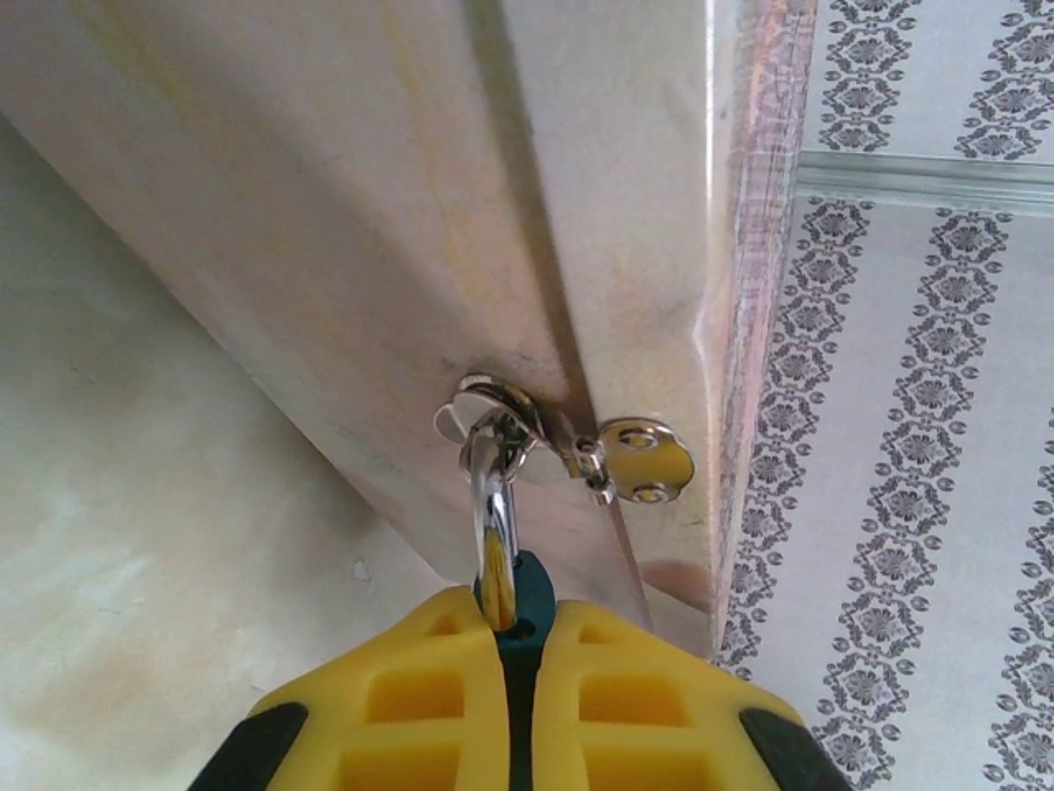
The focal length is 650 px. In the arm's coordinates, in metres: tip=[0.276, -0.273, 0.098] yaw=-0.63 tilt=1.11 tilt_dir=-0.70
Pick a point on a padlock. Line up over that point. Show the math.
Padlock: pixel (527, 599)
Going straight down, the gripper lands at: (143, 481)
Offset right in the image ≈ -0.003 m
Offset up in the image ≈ 0.010 m (as if seen from straight overhead; perspective puts the point's pixel below the landing spot)
Image right, in the arm's axes = (cos(yaw), sin(yaw)) = (cos(-0.63), sin(-0.63)) = (0.808, -0.589)
Image up, in the arm's axes = (-sin(yaw), cos(yaw)) = (0.589, 0.808)
Move = offset right * image right + offset up * image up = -0.003 * (0.808, -0.589) + 0.010 * (0.589, 0.808) = (0.003, 0.010) m
New position = tip + move = (0.276, -0.273) + (0.003, 0.010) = (0.279, -0.263) m
Distance to move = sqrt(0.003^2 + 0.010^2) = 0.010 m
Lined up already (within 0.02 m)? 0.010 < 0.02, so yes
